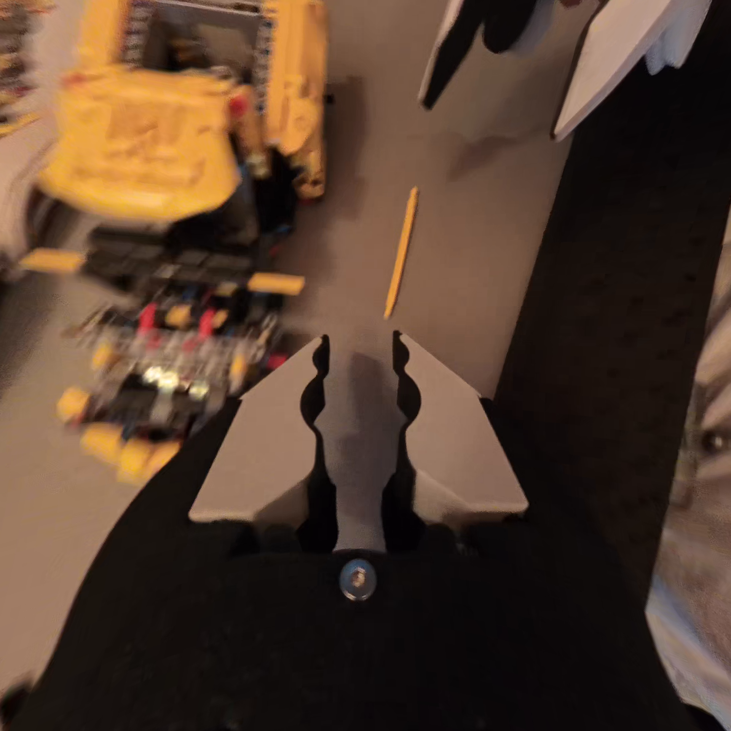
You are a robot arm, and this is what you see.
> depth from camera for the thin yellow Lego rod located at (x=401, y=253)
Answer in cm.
18.8 cm.
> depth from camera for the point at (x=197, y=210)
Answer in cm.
11.7 cm.
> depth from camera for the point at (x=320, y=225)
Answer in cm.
19.0 cm.
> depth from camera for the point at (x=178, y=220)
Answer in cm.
14.5 cm.
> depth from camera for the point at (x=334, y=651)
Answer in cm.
4.2 cm.
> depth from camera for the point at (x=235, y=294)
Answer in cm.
15.3 cm.
